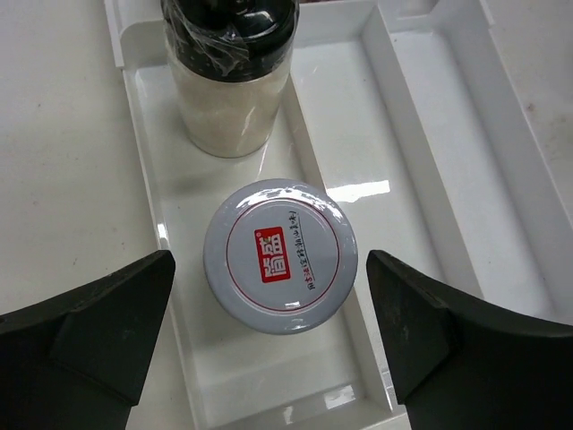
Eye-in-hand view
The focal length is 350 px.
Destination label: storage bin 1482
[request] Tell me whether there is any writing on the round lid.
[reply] Yes, there is.
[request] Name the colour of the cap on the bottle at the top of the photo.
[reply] Black.
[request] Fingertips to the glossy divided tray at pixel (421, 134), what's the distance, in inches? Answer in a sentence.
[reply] The gap is 6.2 inches.
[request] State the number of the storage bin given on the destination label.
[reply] The storage bin number is 1482.
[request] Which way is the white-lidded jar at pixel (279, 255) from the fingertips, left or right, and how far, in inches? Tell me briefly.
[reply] Approximately 0.2 inches to the right.
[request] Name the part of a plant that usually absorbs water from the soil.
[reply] The roots usually absorb water from the soil.
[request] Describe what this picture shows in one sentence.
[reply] Two black gripper fingers reach toward a round-lidded container in a white divided tray, with a black-capped bottle of pale contents behind it.
